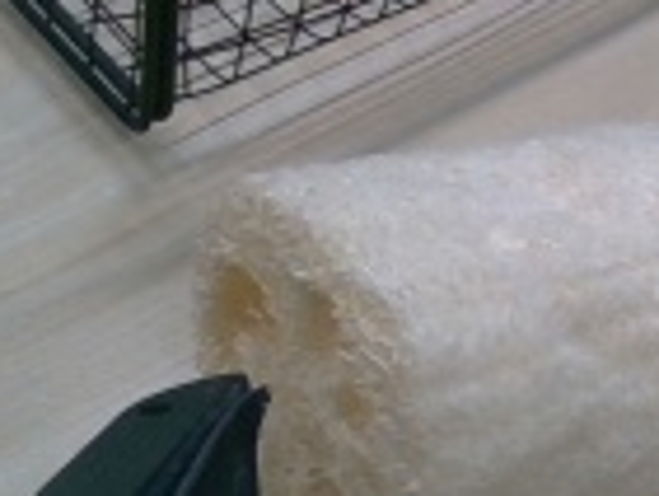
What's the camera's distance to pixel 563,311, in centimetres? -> 13.0 cm.
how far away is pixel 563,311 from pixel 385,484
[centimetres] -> 3.2 cm.
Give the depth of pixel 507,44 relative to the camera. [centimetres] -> 24.9 cm.
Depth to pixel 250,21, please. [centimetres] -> 23.5 cm.
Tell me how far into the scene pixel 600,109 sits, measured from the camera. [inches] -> 9.5 in.
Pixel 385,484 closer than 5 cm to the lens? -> No.
